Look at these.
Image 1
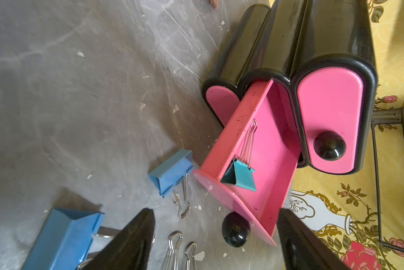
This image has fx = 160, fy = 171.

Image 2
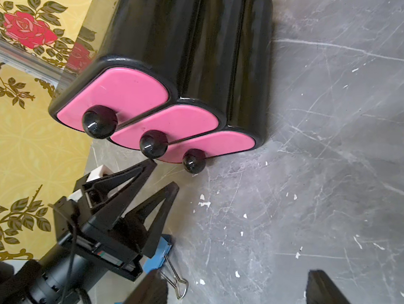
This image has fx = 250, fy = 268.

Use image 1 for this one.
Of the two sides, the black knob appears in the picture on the right.
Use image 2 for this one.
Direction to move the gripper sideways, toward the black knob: left.
